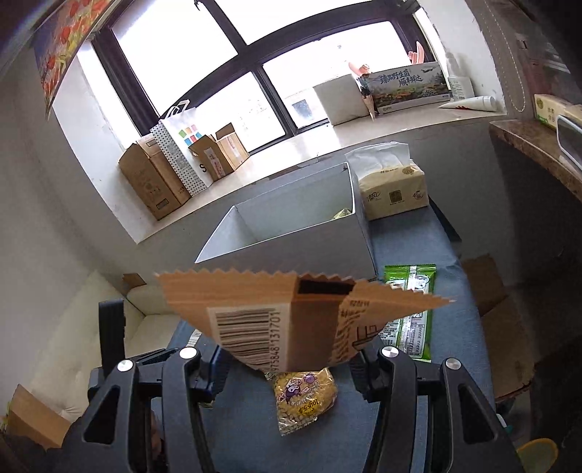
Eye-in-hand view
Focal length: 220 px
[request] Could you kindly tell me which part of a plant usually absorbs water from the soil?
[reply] The roots
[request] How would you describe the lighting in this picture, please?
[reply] Bright, overexposed windows with a dimmer foreground
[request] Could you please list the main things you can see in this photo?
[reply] I can see a brown wrapper by the gripper, a shiny snack packet, a green and white packet, a grey open bin, and cardboard boxes by the windows.
[request] How far off is the spot at (387, 357) from whoever took this picture?
[reply] Roughly 7.0cm from the viewpoint.
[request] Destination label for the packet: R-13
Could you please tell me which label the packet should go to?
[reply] The packet should go to the label R-13.
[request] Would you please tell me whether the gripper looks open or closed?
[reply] Open, with its fingers apart
[request] How far away from the viewer does the spot at (435, 291) sit?
[reply] It's roughly 25.1cm from the lens.
